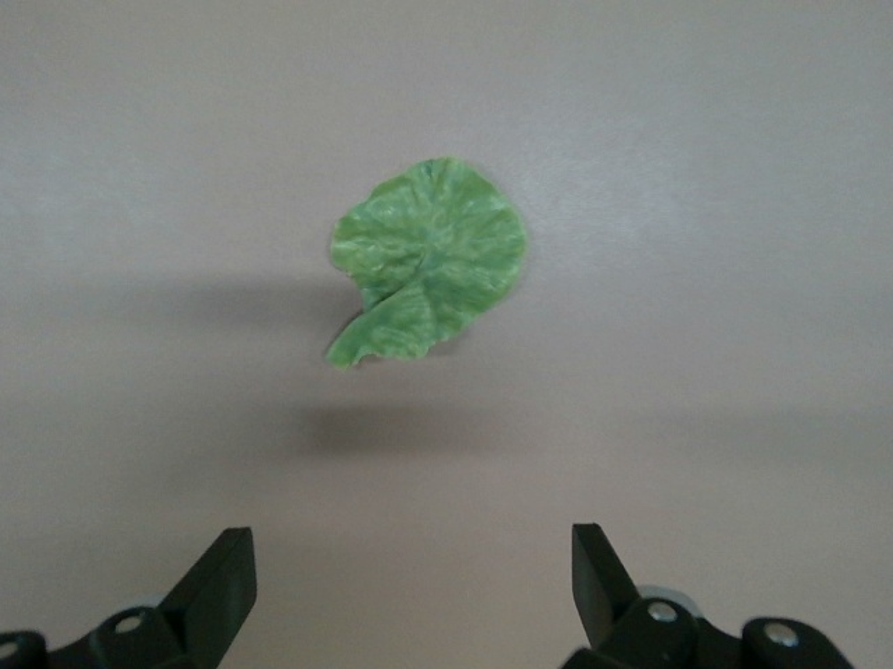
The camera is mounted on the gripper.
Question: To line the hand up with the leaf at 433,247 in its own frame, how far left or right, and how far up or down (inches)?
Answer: The in-plane displacement from the gripper axis to the leaf at 433,247 amounts to 0.1 inches right and 3.7 inches up.

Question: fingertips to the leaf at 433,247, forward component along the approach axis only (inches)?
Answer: The gripper's remaining advance to be level with the leaf at 433,247 is 7.2 inches.

